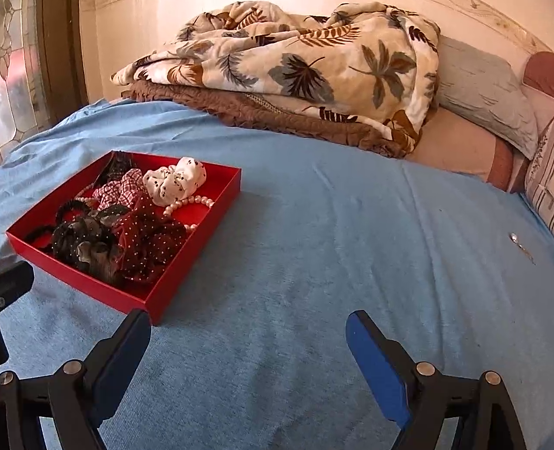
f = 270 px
**Please report the distance between the lens and the point at (161, 291).**
Approx. 0.199 metres

**What's the depth to the point at (158, 129)?**
Approx. 0.535 metres

**Camera distance of the point at (168, 243)?**
Approx. 0.231 metres

**Figure out the depth difference between the point at (280, 10) and the closer point at (254, 317)**
Approx. 0.421 metres

